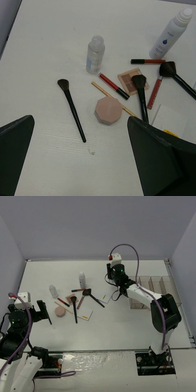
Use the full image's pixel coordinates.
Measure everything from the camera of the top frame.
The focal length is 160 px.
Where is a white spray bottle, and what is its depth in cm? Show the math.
Pixel: (170, 34)
Opposite edges: (150, 58), (191, 9)
Apparent size = sqrt((191 - 150)^2 + (58 - 9)^2) = 64 px
Physical size ≈ 15.4 cm
Distance = focal length * physical size / apparent size = 160 * 15.4 / 64 = 38.5 cm
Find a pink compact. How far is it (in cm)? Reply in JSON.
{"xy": [108, 111], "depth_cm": 38.0}
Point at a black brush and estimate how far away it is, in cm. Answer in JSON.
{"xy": [72, 110], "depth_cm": 39.8}
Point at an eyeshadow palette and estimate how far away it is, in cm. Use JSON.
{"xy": [128, 81], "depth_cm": 43.6}
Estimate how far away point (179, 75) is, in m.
0.460
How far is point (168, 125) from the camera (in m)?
0.392
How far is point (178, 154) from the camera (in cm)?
6.9
